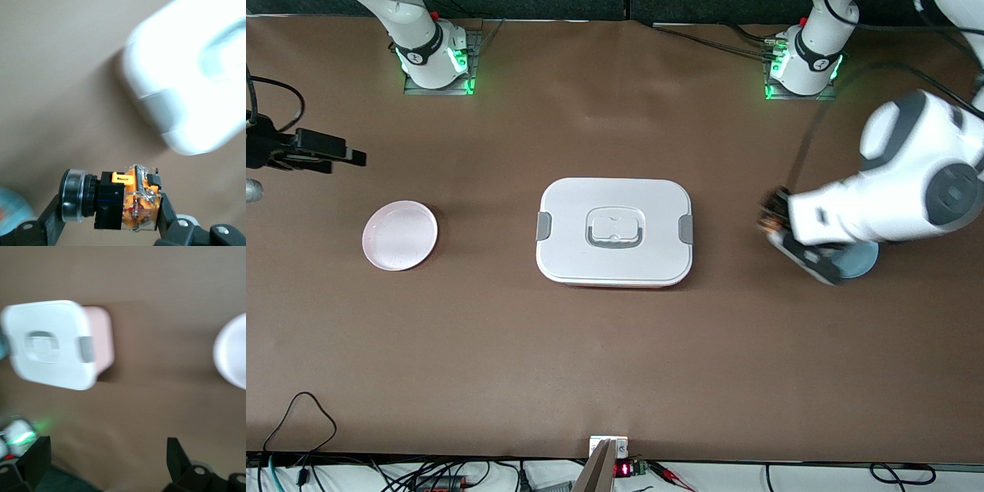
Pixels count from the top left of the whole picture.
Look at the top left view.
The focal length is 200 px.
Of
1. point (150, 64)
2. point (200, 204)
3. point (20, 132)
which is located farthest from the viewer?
point (200, 204)

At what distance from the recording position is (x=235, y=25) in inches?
13.21

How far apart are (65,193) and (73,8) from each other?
37.5 cm

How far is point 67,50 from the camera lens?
1.306ft

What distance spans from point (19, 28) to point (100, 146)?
27.5 cm

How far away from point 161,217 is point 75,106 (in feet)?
1.086

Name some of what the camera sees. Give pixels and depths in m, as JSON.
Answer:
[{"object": "orange switch", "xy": [112, 201], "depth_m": 0.125}, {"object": "box", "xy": [212, 75], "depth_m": 0.338}]

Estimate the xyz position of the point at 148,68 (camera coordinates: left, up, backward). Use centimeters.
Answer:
(-3.6, 7.8, -29.3)

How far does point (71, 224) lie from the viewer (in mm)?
465

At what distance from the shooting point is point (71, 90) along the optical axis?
0.414 m

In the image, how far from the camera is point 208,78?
335mm

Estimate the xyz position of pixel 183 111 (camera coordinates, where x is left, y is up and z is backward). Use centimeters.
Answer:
(-9.8, 1.9, -32.8)

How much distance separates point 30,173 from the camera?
416 millimetres

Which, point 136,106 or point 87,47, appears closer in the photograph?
point 87,47

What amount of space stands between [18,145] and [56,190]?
0.126 meters

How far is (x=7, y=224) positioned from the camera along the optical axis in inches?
15.86

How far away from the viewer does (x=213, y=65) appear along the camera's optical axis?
1.100ft

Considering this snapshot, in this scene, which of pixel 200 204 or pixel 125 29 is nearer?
pixel 125 29
